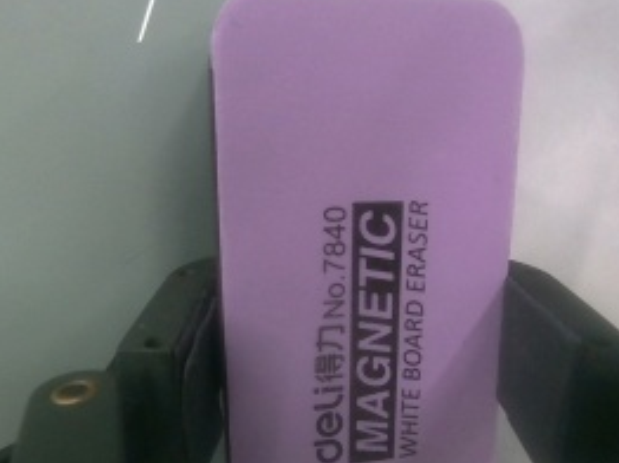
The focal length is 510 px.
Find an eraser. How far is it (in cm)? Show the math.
Location: (369, 76)
Edges: (220, 266), (506, 266)
Size in pixels = 506 − 220 = 286 px
Actual size ≈ 4.4 cm
Depth = focal length × actual size ÷ size in pixels = 510 × 4.4 ÷ 286 = 7.8 cm
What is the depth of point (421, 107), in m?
0.076
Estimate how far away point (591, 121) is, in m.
0.198
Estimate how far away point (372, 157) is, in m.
0.076
